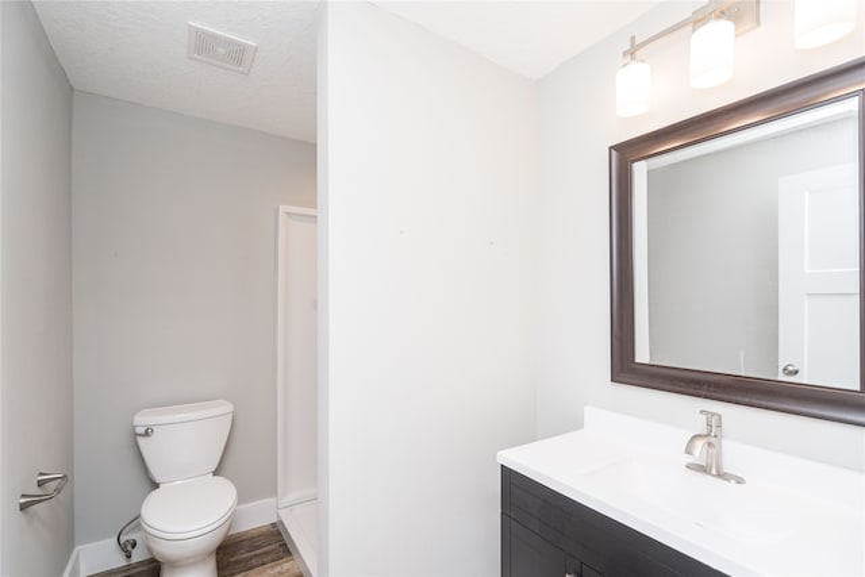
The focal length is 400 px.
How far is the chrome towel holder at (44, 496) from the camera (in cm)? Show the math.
Edges: (55, 472), (22, 511)
True span: about 16.0 cm
Span in pixels = sqrt((55 - 22)^2 + (511 - 472)^2) = 51 px
Distance = focal length * true span / span in pixels = 400 * 16.0 / 51 = 125.5 cm
